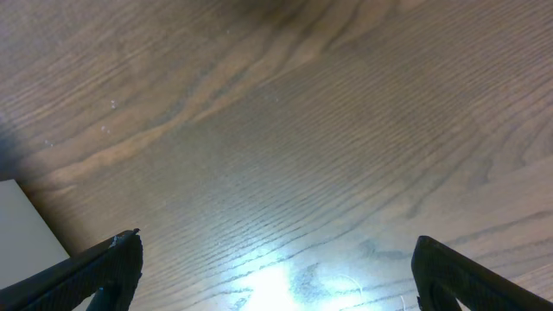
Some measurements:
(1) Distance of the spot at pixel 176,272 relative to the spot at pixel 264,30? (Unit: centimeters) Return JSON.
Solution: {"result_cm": 25.9}
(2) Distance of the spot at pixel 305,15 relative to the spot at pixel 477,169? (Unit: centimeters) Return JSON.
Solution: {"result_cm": 21.7}
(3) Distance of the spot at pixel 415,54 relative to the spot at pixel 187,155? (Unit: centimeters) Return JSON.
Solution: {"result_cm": 23.7}
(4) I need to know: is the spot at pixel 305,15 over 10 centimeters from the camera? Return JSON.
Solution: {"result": true}
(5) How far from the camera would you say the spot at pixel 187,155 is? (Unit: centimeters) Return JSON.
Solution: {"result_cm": 27.9}
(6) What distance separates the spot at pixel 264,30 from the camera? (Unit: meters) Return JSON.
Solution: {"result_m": 0.264}
